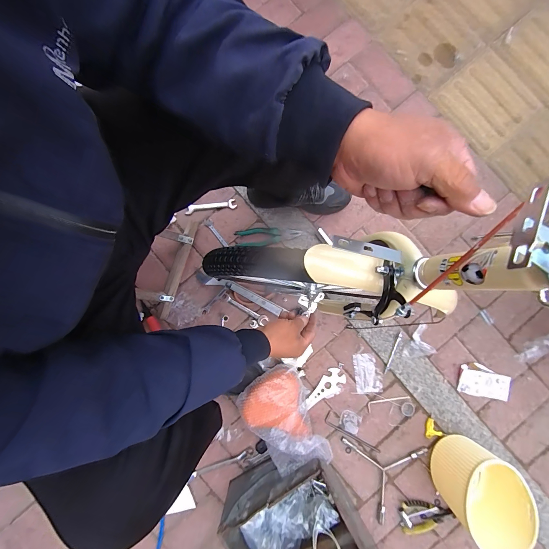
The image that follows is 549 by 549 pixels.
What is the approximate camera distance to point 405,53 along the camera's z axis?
0.82m

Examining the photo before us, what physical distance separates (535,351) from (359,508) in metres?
0.62

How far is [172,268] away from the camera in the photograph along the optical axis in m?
0.82

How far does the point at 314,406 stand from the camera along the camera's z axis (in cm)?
80.2

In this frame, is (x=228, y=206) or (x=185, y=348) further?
(x=228, y=206)

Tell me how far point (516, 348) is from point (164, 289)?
0.97 m

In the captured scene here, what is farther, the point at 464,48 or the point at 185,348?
the point at 464,48

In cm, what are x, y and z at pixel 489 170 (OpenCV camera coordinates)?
(59.6, -28.8, 79.5)

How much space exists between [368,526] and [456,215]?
893 millimetres

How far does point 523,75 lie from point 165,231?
1069 mm

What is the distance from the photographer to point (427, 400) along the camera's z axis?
31.31 inches

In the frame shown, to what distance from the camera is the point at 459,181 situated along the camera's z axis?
0.20m

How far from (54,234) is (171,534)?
0.95 meters

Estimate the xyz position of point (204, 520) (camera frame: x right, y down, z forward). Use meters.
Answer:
(-0.194, 0.683, 0.795)

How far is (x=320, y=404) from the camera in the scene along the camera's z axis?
31.63 inches

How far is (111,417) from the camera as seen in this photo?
30.2cm

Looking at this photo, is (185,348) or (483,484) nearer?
(185,348)

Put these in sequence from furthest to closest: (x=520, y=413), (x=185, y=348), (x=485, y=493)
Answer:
(x=520, y=413)
(x=485, y=493)
(x=185, y=348)

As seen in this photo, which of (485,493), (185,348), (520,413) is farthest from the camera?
(520,413)

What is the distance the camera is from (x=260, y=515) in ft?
2.21

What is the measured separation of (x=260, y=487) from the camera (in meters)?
0.70

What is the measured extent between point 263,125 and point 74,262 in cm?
20.4

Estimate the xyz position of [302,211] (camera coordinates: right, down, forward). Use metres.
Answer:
(0.080, -0.181, 0.825)
